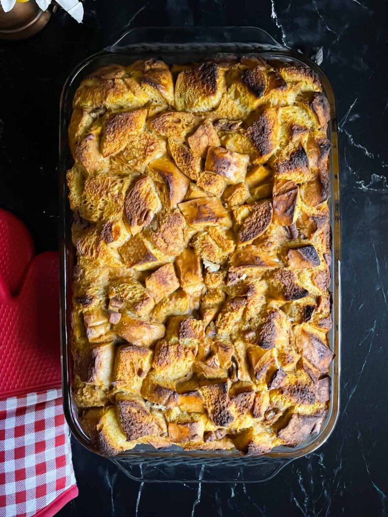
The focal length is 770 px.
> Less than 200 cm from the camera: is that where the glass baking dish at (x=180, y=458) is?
Yes
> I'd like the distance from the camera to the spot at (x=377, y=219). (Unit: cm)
70.5
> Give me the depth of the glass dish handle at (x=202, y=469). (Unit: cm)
70.6
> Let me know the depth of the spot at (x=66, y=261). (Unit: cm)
61.4
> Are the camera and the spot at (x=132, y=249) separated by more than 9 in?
Yes
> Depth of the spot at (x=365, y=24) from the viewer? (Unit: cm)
69.5
